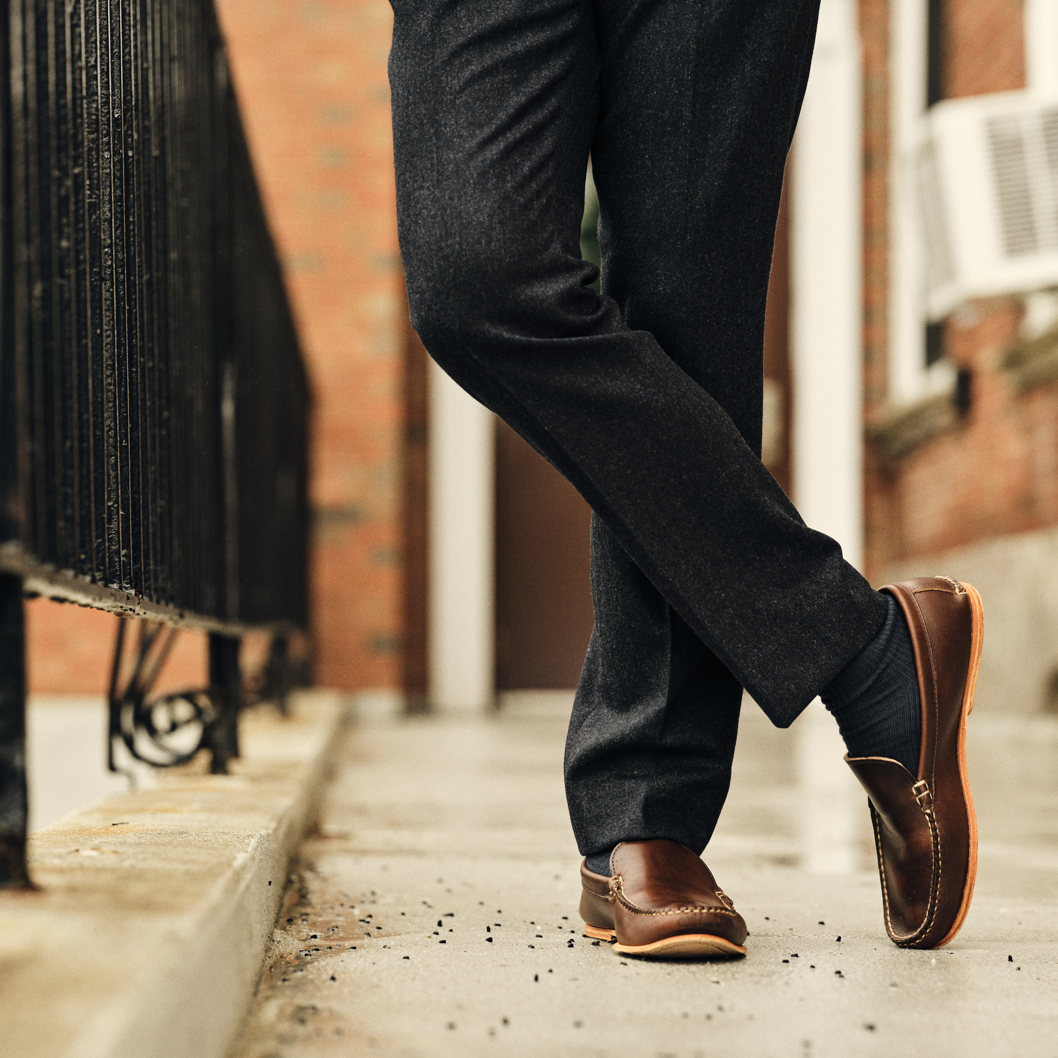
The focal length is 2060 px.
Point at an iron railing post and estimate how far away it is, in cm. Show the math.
Location: (224, 700)
Endpoints: (223, 774), (224, 636)
Size in the image = √((224 - 223)² + (774 - 636)²) = 138 px
Real size ≈ 15.4 cm
Depth = focal length · real size / size in the image = 2060 · 15.4 / 138 = 229.9 cm
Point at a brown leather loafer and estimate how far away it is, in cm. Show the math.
Location: (941, 780)
Endpoints: (918, 945), (944, 577)
Size in the image = √((944 - 918)² + (945 - 577)²) = 369 px
Real size ≈ 27.7 cm
Depth = focal length · real size / size in the image = 2060 · 27.7 / 369 = 154.6 cm
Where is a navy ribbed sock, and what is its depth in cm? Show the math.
Location: (879, 695)
Endpoints: (877, 754), (885, 593)
Size in the image = √((885 - 877)² + (754 - 593)²) = 161 px
Real size ≈ 12.0 cm
Depth = focal length · real size / size in the image = 2060 · 12.0 / 161 = 153.5 cm
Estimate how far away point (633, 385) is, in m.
1.48
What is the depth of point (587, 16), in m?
1.53
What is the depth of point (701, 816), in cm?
158.2
